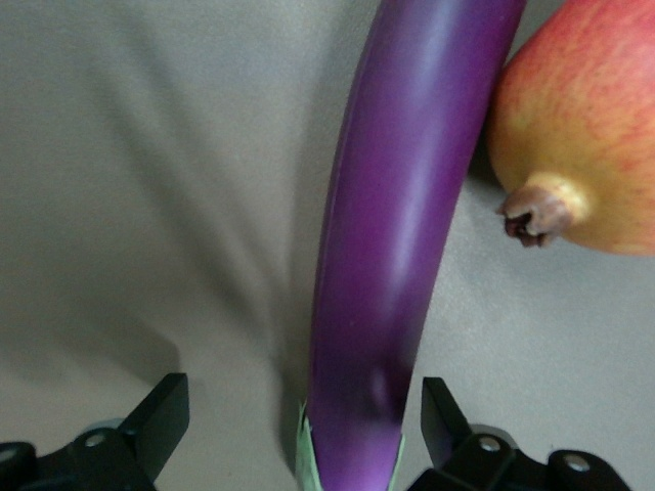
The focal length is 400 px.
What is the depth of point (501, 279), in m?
0.155
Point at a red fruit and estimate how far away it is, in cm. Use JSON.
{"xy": [583, 154], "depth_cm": 9.0}
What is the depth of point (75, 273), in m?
0.136
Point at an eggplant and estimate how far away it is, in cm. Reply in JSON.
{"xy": [399, 257], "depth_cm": 10.8}
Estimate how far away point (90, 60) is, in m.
0.121
